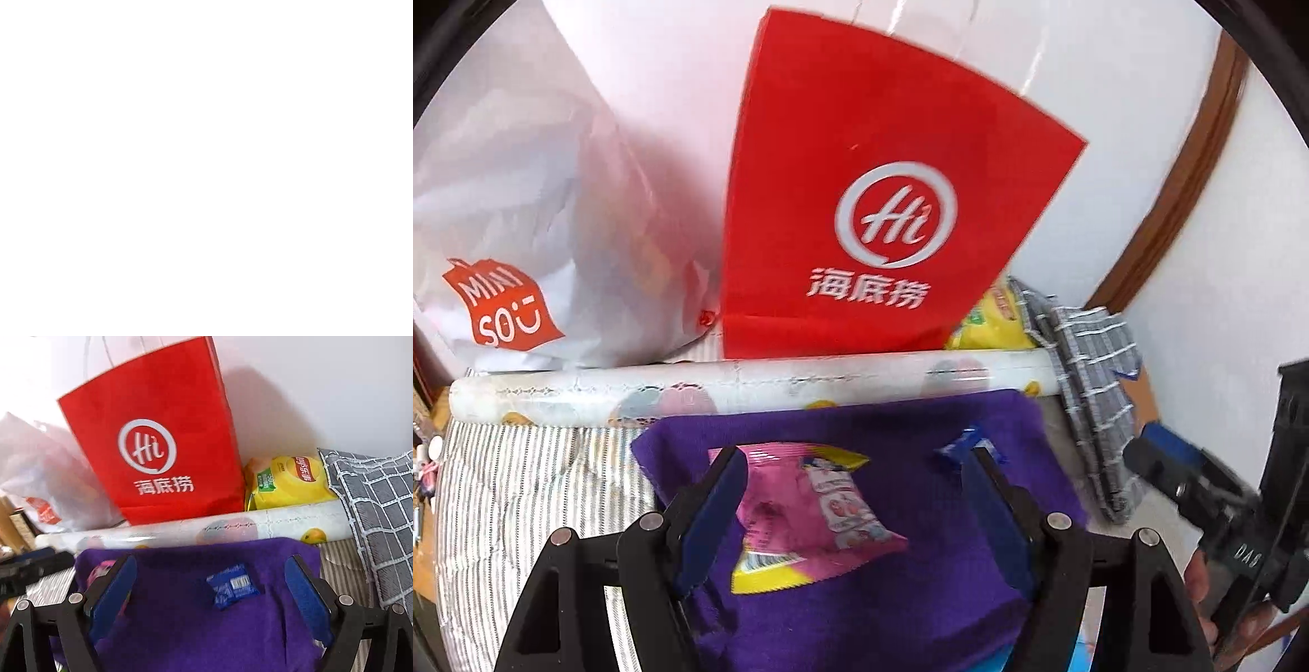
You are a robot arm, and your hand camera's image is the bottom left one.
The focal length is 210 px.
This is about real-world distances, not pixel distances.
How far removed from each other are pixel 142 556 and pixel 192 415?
0.679 feet

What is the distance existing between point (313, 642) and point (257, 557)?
0.428 feet

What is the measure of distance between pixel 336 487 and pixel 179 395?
266 millimetres

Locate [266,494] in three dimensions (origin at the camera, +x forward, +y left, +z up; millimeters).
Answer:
(302, -90, 14)

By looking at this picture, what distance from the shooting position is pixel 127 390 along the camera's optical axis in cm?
20.3

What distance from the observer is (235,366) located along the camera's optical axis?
0.281m

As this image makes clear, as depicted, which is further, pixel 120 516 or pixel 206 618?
pixel 120 516

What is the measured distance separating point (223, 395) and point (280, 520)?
173mm

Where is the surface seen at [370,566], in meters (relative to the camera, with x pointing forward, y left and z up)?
(0.169, -0.184, -0.071)

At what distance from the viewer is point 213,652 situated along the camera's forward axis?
189mm

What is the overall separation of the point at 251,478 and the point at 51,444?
14.51 inches

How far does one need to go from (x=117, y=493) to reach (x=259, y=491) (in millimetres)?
232

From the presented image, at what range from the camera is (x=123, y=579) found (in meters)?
0.093

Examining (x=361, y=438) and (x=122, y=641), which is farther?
(x=361, y=438)

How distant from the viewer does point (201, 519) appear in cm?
29.5

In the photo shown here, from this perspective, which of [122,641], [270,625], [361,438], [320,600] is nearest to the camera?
[320,600]

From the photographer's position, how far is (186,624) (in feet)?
0.732

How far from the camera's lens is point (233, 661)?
176 millimetres

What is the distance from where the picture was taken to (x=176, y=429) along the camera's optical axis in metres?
0.233

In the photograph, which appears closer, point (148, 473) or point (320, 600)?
point (320, 600)

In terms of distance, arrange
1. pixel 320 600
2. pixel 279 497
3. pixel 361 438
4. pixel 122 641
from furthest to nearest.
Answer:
pixel 361 438 > pixel 279 497 > pixel 122 641 > pixel 320 600

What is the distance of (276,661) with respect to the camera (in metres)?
0.160

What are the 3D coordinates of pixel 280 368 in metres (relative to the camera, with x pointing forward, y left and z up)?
(0.271, -0.120, 0.224)
